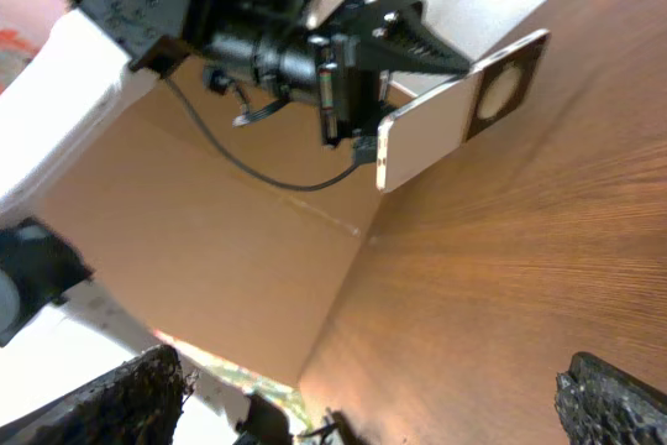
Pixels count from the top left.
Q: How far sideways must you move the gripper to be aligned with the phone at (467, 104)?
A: The left/right displacement of the phone at (467, 104) relative to the tool tip is 2.5 inches right.
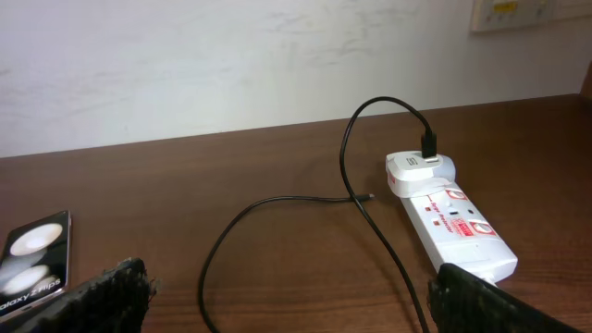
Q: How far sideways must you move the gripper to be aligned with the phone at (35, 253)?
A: The left/right displacement of the phone at (35, 253) relative to the tool tip is 12.3 inches left.
